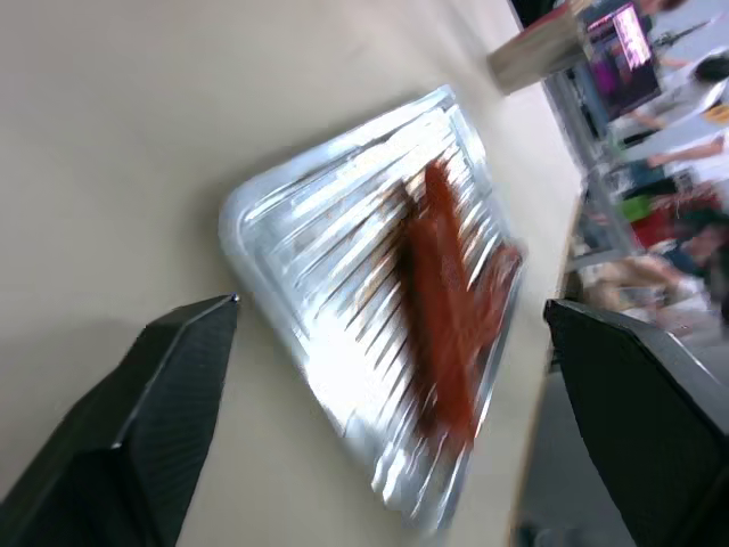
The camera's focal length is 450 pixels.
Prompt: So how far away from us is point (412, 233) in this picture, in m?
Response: I'd estimate 0.187m.

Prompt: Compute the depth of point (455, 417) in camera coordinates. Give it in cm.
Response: Looks like 16.7cm.

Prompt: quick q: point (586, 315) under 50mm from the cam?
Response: no

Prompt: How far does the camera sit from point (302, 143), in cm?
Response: Around 16.1cm.

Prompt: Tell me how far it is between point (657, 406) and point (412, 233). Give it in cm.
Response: Looks like 13.0cm.

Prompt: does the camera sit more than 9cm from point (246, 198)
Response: yes

